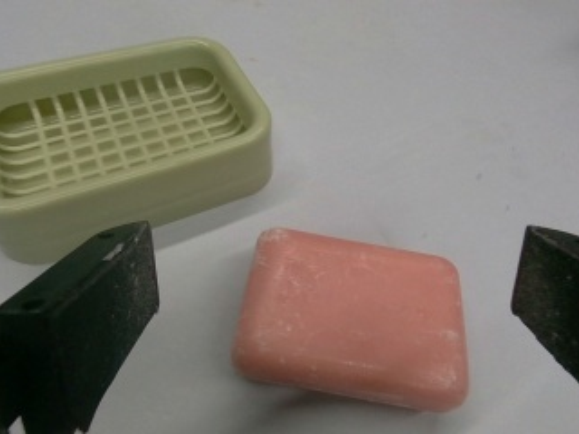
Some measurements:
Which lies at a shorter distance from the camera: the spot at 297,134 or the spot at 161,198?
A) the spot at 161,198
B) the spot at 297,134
A
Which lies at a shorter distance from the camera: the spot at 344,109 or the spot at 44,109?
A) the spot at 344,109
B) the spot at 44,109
B
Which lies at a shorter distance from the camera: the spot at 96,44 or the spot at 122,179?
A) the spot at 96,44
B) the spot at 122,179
B
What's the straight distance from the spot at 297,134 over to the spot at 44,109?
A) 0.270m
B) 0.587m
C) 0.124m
C
